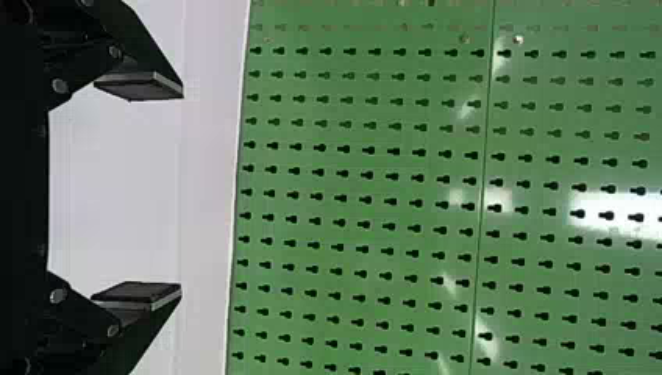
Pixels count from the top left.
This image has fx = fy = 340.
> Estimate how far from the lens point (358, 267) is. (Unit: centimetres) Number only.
67.8
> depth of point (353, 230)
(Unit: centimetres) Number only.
67.9
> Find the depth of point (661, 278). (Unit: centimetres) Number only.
60.8
